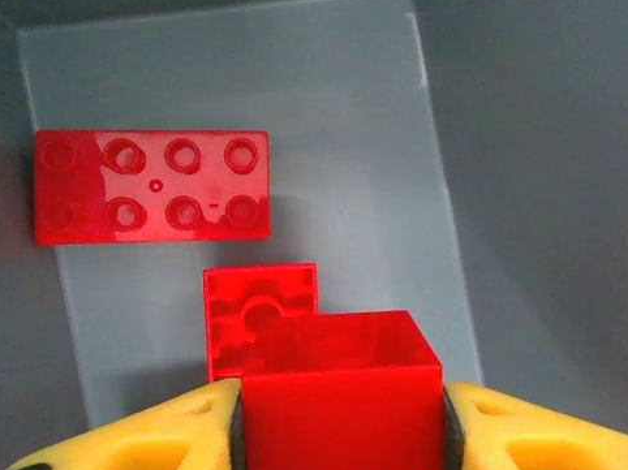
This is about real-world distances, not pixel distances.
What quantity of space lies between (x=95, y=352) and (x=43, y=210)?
0.155ft

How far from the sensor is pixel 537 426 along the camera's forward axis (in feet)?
0.228

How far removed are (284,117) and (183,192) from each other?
1.74 inches

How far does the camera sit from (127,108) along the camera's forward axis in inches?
6.35

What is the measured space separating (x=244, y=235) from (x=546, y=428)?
9.7cm

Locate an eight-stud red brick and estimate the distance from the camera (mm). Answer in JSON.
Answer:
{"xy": [151, 188], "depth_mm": 144}

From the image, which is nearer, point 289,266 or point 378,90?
point 289,266

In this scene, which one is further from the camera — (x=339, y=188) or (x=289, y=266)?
(x=339, y=188)

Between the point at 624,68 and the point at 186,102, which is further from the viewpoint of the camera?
the point at 186,102

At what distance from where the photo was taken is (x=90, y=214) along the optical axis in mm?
143

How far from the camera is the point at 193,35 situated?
0.538ft

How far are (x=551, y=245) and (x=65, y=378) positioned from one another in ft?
0.460

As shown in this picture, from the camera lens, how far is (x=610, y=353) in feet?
0.344

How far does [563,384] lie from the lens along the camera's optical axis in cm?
12.2

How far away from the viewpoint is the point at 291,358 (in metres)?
0.086

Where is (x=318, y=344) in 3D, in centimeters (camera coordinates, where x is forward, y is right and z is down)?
(9.2, 0.1, 1.9)

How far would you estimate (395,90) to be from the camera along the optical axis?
6.80 inches

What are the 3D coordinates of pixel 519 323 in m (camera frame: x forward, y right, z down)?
(0.141, 0.057, 0.025)
